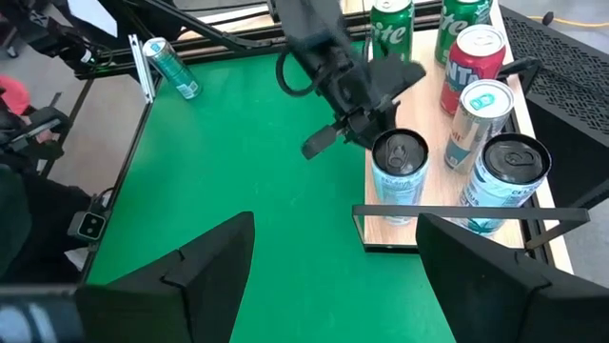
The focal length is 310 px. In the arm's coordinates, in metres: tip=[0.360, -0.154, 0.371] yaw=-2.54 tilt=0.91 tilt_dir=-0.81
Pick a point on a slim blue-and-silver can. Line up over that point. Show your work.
Slim blue-and-silver can: pixel (475, 122)
Spot straight below the gripper: (368, 320)
Gap right in the picture ≈ 0.140 m
Gap up in the picture ≈ 0.181 m
Picture right, in the arm's axes = (cos(yaw), sin(yaw)) = (cos(-2.54), sin(-2.54)) = (-0.824, -0.566)
Picture up, in the arm's axes = (-sin(yaw), cos(yaw)) = (0.566, -0.824)
Move = gap right × picture right + gap up × picture up = 0.140 × (-0.824, -0.566) + 0.181 × (0.566, -0.824) = (-0.013, -0.228) m
Goal = tip + move = (0.360, -0.154) + (-0.013, -0.228) = (0.347, -0.382) m
Length of the move = √((-0.013)² + (-0.228)²) = 0.228 m
Lined up already (within 0.02 m)? 0.228 ≥ 0.02, so no
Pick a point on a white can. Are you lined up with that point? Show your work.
White can: pixel (399, 178)
Spot straight below the gripper: (368, 320)
Gap right in the picture ≈ 0.045 m
Gap up in the picture ≈ 0.105 m
Picture right, in the arm's axes = (cos(yaw), sin(yaw)) = (cos(-2.54), sin(-2.54)) = (-0.824, -0.566)
Picture up, in the arm's axes = (-sin(yaw), cos(yaw)) = (0.566, -0.824)
Move = gap right × picture right + gap up × picture up = 0.045 × (-0.824, -0.566) + 0.105 × (0.566, -0.824) = (0.022, -0.112) m
Goal = tip + move = (0.360, -0.154) + (0.022, -0.112) = (0.382, -0.266) m
Length of the move = √(0.022² + (-0.112)²) = 0.114 m
Lined up (within 0.02 m)? 0.114 ≥ 0.02, so no
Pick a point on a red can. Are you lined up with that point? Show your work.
Red can: pixel (471, 67)
Spot straight below the gripper: (368, 320)
Gap right in the picture ≈ 0.160 m
Gap up in the picture ≈ 0.272 m
Picture right, in the arm's axes = (cos(yaw), sin(yaw)) = (cos(-2.54), sin(-2.54)) = (-0.824, -0.566)
Picture up, in the arm's axes = (-sin(yaw), cos(yaw)) = (0.566, -0.824)
Move = gap right × picture right + gap up × picture up = 0.160 × (-0.824, -0.566) + 0.272 × (0.566, -0.824) = (0.022, -0.315) m
Goal = tip + move = (0.360, -0.154) + (0.022, -0.315) = (0.382, -0.469) m
Length of the move = √(0.022² + (-0.315)²) = 0.316 m
Lined up (within 0.02 m)? 0.316 ≥ 0.02, so no
